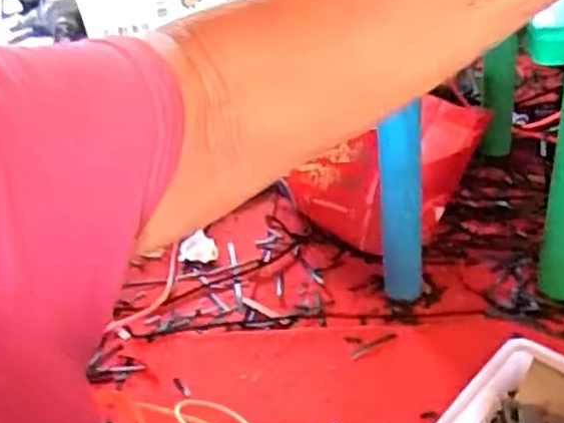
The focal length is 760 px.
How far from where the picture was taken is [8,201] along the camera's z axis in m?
0.240

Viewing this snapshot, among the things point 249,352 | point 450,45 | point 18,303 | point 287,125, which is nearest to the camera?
point 18,303

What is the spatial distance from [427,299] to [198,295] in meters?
0.394

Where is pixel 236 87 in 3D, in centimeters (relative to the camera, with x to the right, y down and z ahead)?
(-1.9, -5.3, 32.6)

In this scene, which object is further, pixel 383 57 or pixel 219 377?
pixel 219 377

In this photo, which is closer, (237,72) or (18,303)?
(18,303)

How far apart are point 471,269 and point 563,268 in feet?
0.521

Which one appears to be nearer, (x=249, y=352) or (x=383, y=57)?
(x=383, y=57)

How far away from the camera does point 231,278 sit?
1.323 m

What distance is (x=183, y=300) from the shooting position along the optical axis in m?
1.308

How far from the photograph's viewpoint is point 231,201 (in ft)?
1.132

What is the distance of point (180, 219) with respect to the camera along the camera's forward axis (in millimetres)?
352

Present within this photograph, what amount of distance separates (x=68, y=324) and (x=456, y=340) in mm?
932

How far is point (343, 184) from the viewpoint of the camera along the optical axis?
1.271 meters

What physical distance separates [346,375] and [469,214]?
1.241 ft

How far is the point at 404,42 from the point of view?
30.1 centimetres

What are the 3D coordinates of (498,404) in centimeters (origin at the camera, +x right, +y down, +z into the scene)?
(28.9, 25.8, 100.7)

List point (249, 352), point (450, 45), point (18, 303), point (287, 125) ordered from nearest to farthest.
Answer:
point (18, 303), point (450, 45), point (287, 125), point (249, 352)

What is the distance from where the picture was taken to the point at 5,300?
0.248 meters

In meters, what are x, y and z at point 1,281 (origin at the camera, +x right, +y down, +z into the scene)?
(-0.091, 0.023, 0.245)

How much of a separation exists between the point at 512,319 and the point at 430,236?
0.181 m

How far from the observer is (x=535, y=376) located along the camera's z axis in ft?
3.331

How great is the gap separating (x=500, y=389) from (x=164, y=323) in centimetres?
54.6
